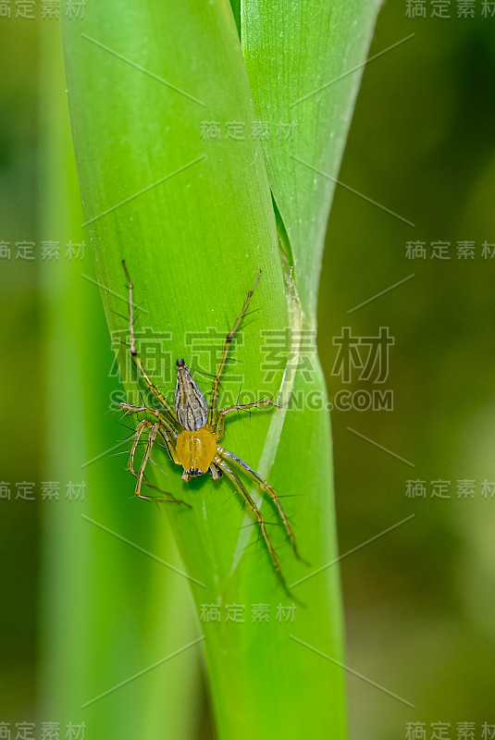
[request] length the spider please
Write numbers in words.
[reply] one inch
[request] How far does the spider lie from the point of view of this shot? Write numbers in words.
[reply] two inches
